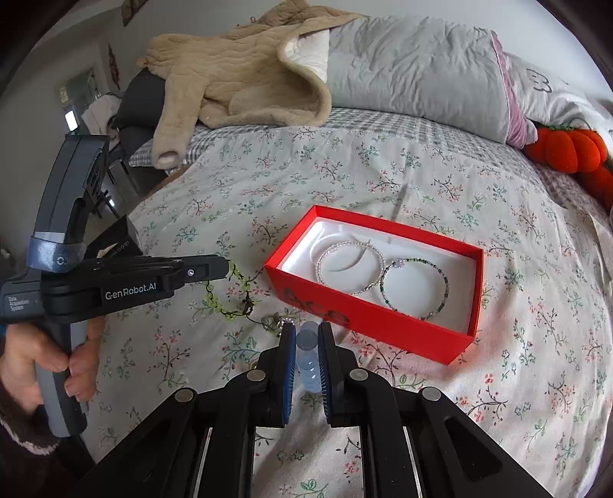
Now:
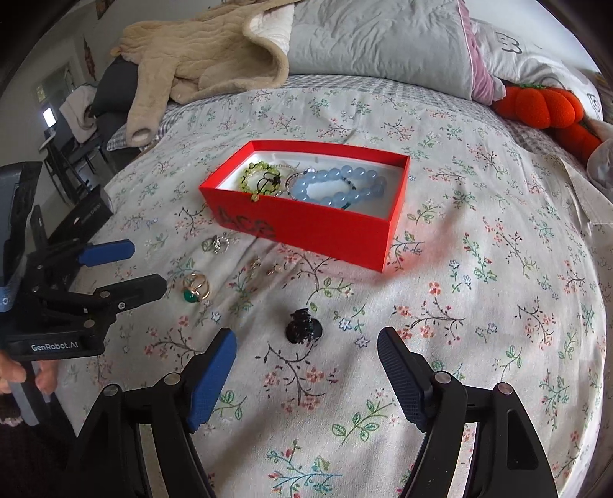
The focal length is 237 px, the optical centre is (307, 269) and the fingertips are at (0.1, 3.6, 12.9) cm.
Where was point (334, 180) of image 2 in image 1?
[411, 272]
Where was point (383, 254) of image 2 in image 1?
[456, 355]
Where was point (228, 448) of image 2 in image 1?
out of view
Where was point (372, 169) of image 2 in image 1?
[446, 260]
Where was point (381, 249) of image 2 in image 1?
[456, 353]
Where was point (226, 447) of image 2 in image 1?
out of view
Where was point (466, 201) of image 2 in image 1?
[516, 281]
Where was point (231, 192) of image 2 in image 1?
[304, 280]
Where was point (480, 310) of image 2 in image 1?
[520, 391]
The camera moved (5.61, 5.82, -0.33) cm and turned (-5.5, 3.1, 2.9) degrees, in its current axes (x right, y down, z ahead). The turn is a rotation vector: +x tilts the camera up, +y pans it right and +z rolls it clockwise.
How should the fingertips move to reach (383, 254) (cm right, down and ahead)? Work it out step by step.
Same point in image 1: (456, 355)
Lens distortion: too large to triangulate
Depth by eye ≈ 16.4 cm
Right of the camera ≈ 5.5 cm
Down from the camera ≈ -1.1 cm
From the fingertips = (right, down, depth) - fingertips = (5.5, -1.1, 16.4) - (0.1, 3.6, 12.9) = (5.4, -4.7, 3.5) cm
If I closed now, would that point be between the fingertips? no
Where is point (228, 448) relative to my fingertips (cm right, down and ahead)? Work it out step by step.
Same point in image 1: out of view, so can't triangulate
Depth by eye ≈ 11.3 cm
Right of the camera ≈ -5.1 cm
Down from the camera ≈ 11.4 cm
From the fingertips = (right, down, depth) - fingertips = (-5.1, 11.4, 11.3) - (0.1, 3.6, 12.9) = (-5.2, 7.8, -1.6) cm
If I closed now, would that point be between the fingertips? no
